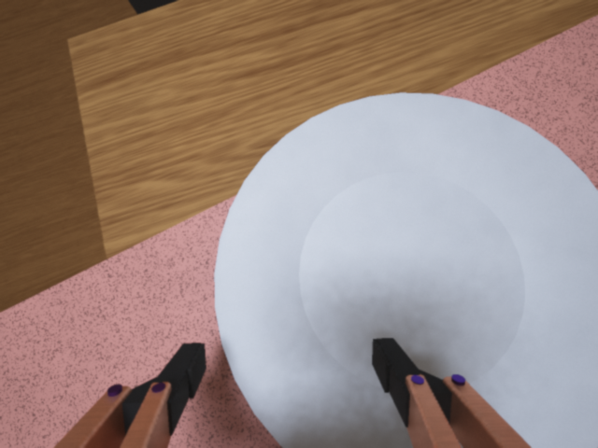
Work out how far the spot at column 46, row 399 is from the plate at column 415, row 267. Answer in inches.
9 in
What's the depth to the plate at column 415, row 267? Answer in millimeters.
175 mm
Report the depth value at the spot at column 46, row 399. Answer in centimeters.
18 cm
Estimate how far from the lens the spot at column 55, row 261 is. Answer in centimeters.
113 cm
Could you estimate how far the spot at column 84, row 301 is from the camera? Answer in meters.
0.19 m
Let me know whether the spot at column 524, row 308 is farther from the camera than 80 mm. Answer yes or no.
yes
